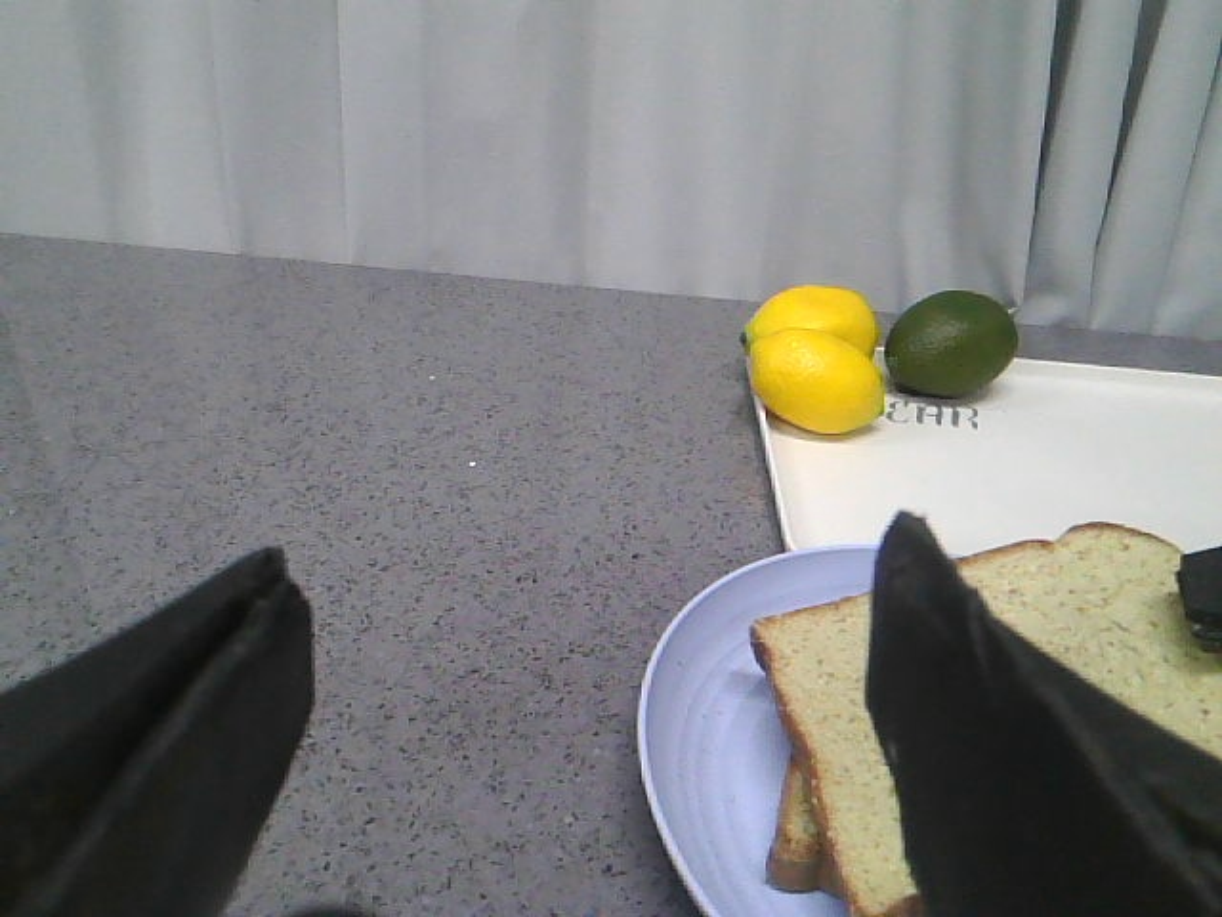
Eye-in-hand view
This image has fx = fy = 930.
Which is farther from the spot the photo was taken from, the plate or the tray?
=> That would be the tray.
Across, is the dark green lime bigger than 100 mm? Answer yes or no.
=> no
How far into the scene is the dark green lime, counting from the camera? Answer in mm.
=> That's 570 mm.
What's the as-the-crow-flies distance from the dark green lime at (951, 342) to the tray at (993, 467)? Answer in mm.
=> Close to 83 mm.
